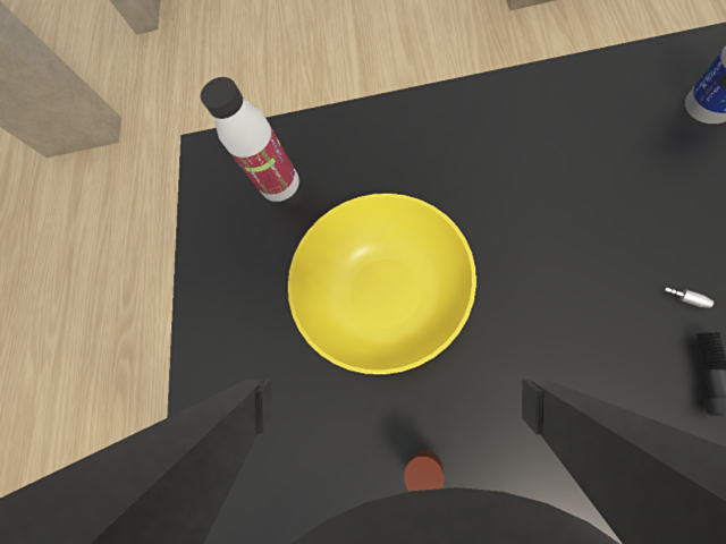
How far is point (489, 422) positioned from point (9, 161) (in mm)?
2017

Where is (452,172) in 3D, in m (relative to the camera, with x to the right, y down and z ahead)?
(0.090, -0.101, 0.435)

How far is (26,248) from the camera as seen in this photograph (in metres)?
1.490

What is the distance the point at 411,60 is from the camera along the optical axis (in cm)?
147.8

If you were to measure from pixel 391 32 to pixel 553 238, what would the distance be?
1.408 meters

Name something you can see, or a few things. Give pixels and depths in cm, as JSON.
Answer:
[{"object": "cylinder", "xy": [424, 472], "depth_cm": 29.3}, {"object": "plug", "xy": [692, 297], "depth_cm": 35.1}, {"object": "bottle", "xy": [250, 139], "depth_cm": 36.5}, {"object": "bowl", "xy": [381, 283], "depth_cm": 40.5}]

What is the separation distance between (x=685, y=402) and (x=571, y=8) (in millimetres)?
1544

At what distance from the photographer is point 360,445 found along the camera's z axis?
365 mm

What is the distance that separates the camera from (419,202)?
1.235 feet

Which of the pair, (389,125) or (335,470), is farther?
(389,125)

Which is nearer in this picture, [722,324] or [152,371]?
[722,324]

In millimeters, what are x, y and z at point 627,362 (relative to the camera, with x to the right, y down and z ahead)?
(217, 74, 352)

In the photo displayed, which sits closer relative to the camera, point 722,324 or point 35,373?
point 722,324

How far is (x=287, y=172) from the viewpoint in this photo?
43.0cm

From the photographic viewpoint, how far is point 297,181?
1.503ft

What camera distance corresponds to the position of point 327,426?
0.375 meters

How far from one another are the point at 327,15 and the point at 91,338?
139.8cm

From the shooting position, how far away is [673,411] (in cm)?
33.6
